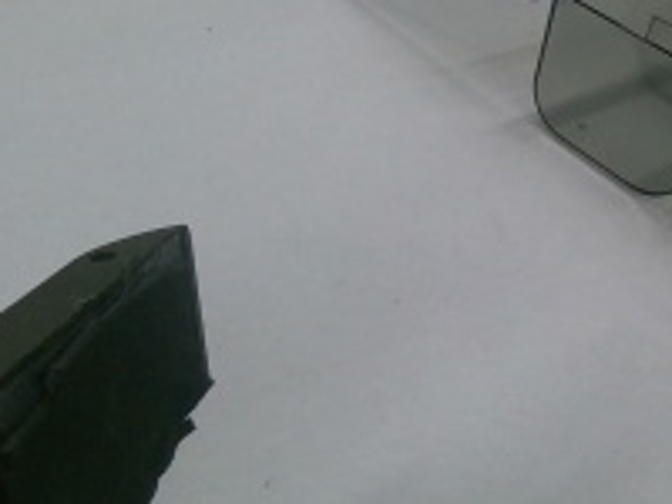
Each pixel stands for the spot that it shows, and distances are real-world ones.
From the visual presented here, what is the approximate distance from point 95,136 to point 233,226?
0.169 feet

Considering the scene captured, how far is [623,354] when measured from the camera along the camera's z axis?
163 millimetres

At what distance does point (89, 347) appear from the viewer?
7.1 cm

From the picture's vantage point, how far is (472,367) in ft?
0.519

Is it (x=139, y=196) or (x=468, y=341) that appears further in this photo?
(x=139, y=196)

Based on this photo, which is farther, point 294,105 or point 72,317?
point 294,105

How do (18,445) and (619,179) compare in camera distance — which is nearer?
(18,445)

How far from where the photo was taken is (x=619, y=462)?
0.142 meters

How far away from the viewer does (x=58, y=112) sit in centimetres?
21.7

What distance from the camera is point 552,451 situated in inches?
5.63

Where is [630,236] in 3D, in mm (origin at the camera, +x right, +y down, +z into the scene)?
(82, -4, 194)

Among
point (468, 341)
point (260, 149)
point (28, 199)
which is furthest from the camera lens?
point (260, 149)

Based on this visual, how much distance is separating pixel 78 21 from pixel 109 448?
8.34 inches

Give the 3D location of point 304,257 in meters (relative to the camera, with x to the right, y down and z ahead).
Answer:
(-0.007, 0.001, 0.181)

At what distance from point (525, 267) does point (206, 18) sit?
0.150m

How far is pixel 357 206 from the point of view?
19.6 cm

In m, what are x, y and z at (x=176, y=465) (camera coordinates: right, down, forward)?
(-0.028, 0.038, 0.140)

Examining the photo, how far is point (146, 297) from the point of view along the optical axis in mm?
80

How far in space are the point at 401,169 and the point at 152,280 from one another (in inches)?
5.38

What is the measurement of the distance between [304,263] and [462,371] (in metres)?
0.047

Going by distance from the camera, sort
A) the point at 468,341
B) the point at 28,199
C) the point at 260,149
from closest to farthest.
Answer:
1. the point at 468,341
2. the point at 28,199
3. the point at 260,149

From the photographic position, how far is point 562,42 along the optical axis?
0.210 m

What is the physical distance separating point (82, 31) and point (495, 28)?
147 mm
